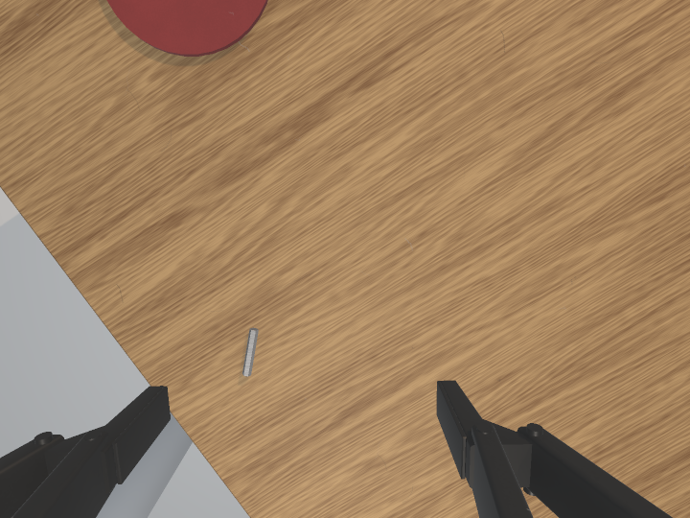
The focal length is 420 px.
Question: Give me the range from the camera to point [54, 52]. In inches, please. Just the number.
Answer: 10.2

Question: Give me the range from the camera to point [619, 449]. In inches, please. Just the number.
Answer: 12.0

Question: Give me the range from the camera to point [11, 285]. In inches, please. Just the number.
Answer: 40.5

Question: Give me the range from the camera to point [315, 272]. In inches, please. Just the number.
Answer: 11.1

